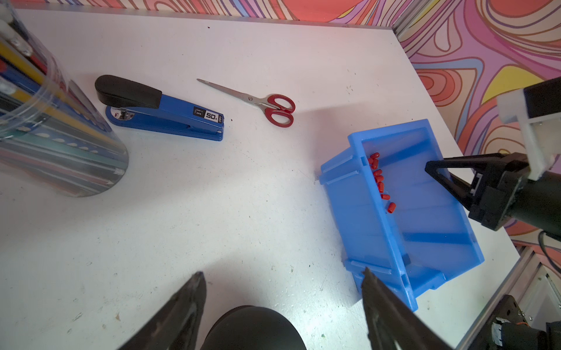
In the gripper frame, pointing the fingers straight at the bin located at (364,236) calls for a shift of 0.12 m to the right and 0.11 m down.
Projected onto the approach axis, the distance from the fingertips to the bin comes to 0.15 m.
